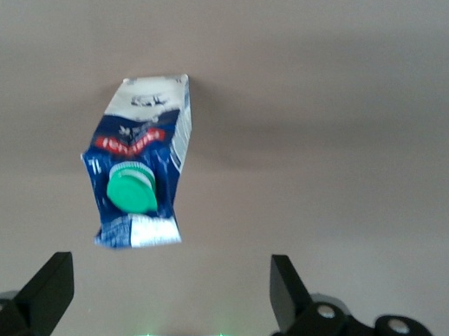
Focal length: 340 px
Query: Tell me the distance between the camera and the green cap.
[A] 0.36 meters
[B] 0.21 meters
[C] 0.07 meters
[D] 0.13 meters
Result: [B]
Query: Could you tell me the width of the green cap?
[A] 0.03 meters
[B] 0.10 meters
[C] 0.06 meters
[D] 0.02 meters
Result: [A]
